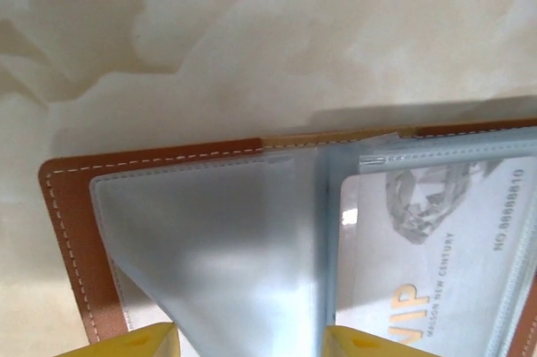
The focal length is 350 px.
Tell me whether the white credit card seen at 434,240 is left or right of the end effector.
right
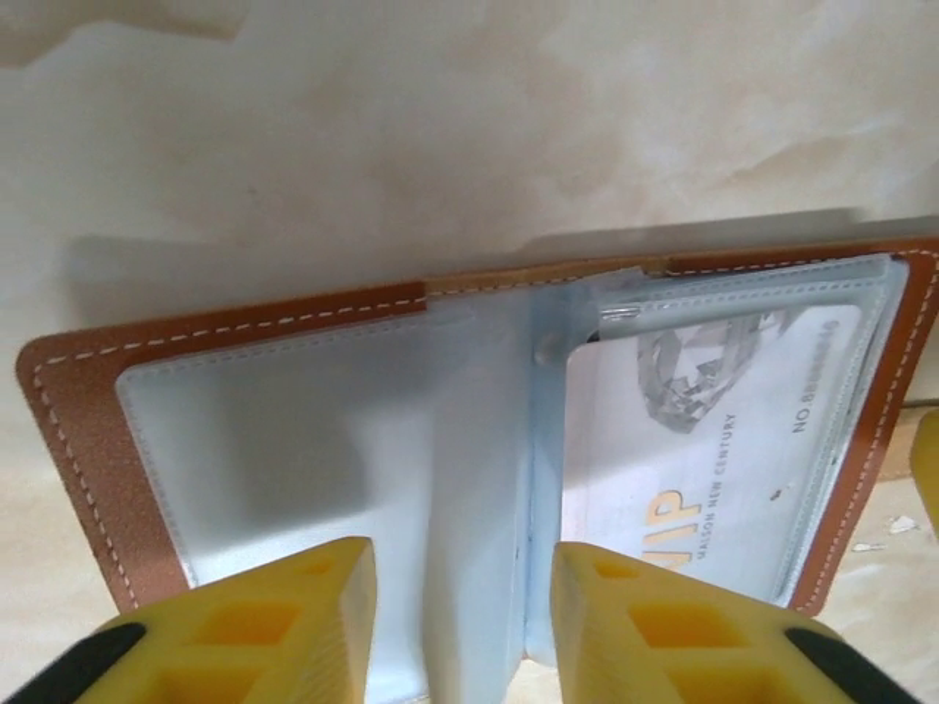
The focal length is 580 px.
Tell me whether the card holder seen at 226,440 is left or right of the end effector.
left
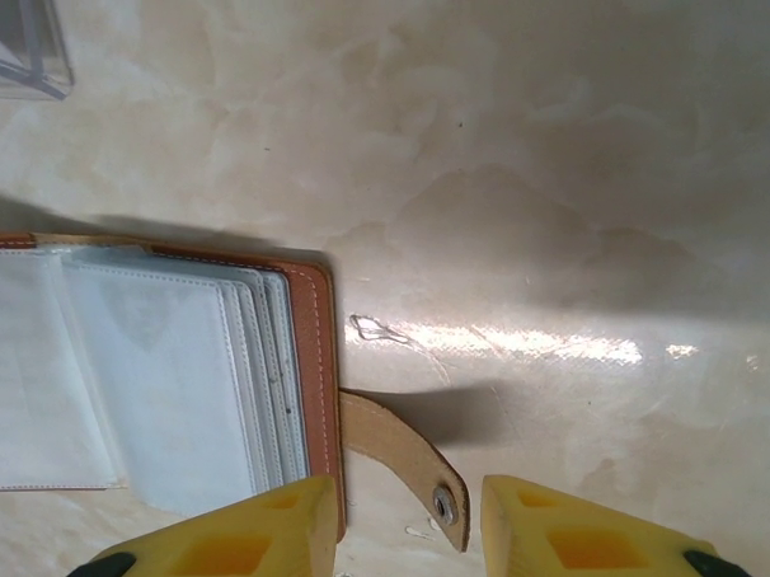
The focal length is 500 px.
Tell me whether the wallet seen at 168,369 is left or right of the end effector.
left
